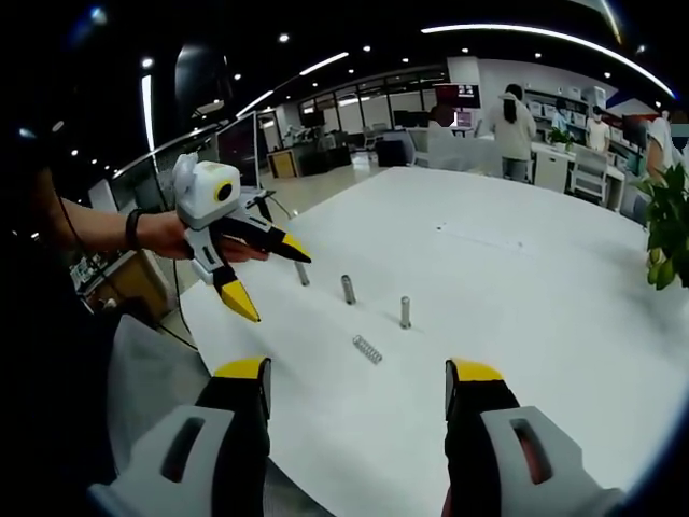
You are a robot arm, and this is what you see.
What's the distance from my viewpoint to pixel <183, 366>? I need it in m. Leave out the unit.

0.29

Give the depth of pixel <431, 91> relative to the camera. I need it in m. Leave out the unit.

4.26

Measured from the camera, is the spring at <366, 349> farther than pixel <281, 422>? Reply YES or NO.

YES

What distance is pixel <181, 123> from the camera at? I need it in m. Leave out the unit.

3.71

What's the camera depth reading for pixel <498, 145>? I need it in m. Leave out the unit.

1.01

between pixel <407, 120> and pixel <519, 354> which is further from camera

pixel <407, 120>

